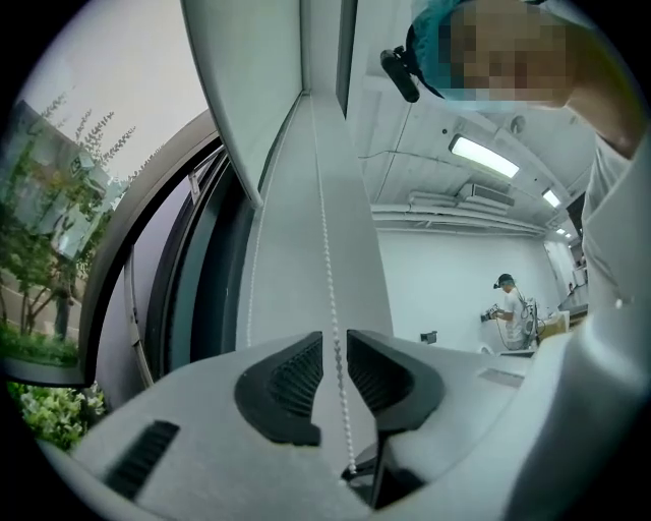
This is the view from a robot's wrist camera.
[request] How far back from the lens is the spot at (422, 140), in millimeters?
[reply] 1158
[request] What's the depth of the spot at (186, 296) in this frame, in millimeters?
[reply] 145
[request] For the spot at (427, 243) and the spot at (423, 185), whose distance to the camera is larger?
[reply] spot at (427, 243)
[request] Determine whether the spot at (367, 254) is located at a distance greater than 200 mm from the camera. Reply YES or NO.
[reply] YES
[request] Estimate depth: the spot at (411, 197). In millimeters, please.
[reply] 1606
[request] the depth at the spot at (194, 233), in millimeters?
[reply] 163
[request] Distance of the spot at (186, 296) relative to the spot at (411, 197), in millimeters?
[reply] 2016
